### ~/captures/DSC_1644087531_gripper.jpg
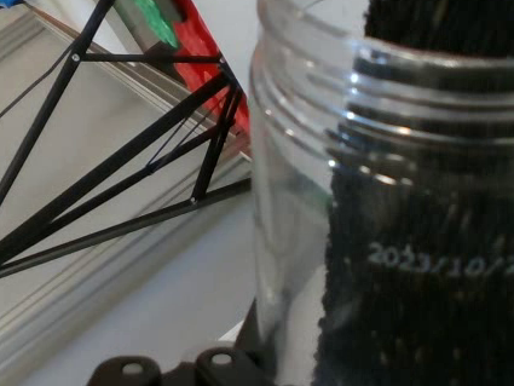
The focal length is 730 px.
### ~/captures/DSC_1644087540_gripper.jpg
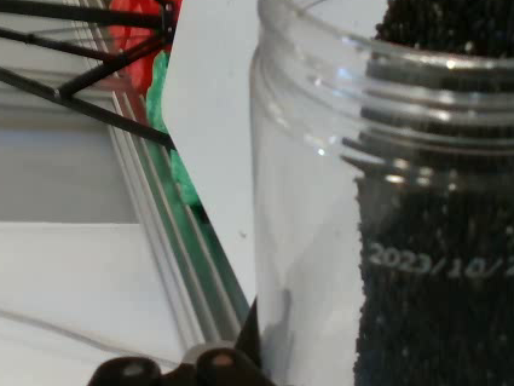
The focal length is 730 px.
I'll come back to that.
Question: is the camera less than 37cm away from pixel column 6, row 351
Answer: no

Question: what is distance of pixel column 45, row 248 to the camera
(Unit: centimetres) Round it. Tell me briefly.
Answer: Maybe 94cm.

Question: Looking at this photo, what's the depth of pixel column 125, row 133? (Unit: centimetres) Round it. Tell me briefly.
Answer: 111cm, roughly.

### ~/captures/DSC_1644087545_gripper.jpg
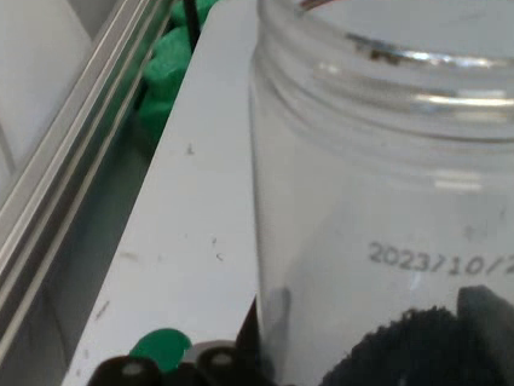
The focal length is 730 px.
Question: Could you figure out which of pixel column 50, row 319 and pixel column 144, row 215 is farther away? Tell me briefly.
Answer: Pixel column 50, row 319, I'd say.

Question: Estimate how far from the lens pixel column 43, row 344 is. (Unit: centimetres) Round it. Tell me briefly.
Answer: 79cm, roughly.

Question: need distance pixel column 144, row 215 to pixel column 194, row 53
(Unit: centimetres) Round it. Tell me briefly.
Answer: It comes to 25cm.

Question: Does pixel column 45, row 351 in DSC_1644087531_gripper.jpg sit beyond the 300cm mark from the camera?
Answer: no

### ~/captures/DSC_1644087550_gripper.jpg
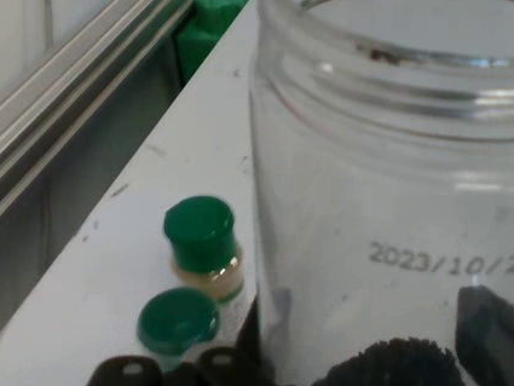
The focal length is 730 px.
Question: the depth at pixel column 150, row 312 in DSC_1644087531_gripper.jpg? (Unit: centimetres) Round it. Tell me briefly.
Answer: The camera is 112cm from pixel column 150, row 312 in DSC_1644087531_gripper.jpg.

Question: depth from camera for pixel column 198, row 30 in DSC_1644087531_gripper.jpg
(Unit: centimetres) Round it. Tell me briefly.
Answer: 105cm or so.

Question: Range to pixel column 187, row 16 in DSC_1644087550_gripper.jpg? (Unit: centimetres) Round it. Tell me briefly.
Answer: The camera is 94cm from pixel column 187, row 16 in DSC_1644087550_gripper.jpg.

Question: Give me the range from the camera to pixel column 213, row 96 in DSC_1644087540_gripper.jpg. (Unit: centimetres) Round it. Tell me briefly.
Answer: Pixel column 213, row 96 in DSC_1644087540_gripper.jpg sits about 74cm away.

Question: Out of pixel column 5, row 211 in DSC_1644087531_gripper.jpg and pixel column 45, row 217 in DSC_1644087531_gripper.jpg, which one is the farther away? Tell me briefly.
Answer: The farther one is pixel column 5, row 211 in DSC_1644087531_gripper.jpg.

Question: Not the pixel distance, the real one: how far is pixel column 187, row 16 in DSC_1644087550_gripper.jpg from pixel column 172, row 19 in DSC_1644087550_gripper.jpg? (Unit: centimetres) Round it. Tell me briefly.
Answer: It comes to 4cm.

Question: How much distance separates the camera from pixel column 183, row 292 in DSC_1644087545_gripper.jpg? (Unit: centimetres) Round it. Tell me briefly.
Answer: I'd estimate 54cm.

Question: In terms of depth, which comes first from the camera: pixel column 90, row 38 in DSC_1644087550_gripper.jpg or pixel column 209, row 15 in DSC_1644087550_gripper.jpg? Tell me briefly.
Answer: The closer one is pixel column 90, row 38 in DSC_1644087550_gripper.jpg.

